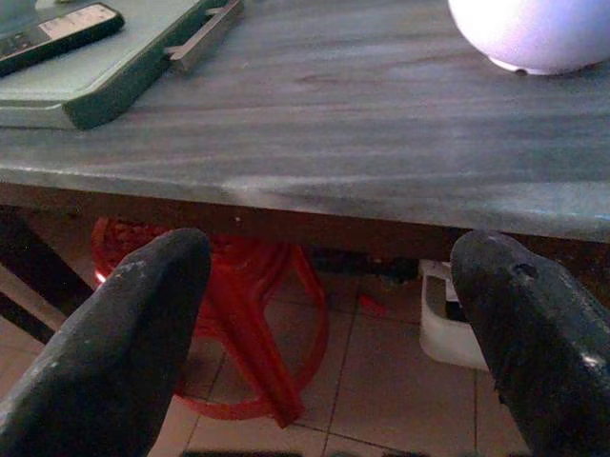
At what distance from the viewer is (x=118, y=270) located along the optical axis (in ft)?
0.236

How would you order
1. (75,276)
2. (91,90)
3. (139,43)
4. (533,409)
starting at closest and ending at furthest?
1. (533,409)
2. (91,90)
3. (139,43)
4. (75,276)

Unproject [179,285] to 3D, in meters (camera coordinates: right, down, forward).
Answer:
(-0.026, 0.012, 0.080)

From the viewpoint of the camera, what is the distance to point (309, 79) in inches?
11.18

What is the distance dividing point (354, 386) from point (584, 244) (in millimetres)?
726

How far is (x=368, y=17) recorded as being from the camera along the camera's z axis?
34.4cm

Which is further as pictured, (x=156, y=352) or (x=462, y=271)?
(x=462, y=271)

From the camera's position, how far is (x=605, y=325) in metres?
0.061

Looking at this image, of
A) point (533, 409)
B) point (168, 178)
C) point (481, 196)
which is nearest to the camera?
point (533, 409)

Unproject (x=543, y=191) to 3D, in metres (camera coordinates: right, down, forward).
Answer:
(0.113, -0.016, 0.180)

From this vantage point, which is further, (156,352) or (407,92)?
(407,92)

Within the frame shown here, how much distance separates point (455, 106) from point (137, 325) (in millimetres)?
228

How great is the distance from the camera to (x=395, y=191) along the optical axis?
19.4 cm

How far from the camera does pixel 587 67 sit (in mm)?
241

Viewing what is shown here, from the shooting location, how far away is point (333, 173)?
0.688ft

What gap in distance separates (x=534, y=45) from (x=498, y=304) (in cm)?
20.1

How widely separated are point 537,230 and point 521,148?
5.0cm

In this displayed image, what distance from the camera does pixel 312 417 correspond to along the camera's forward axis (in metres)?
0.796

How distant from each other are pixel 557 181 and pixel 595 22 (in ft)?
0.290

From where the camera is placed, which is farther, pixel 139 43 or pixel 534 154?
pixel 139 43

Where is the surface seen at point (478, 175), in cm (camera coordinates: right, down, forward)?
(8.8, -2.5, 19.3)

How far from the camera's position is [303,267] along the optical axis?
30.94 inches

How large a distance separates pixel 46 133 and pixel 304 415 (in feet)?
2.356
